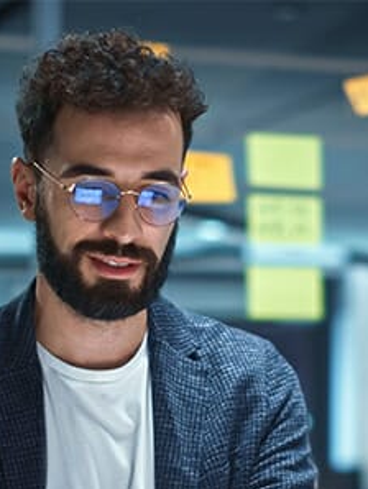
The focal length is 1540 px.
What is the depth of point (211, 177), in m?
4.793
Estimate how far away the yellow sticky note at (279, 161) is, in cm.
490.2
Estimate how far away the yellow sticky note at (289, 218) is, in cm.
484.4
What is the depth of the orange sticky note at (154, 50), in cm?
353.6
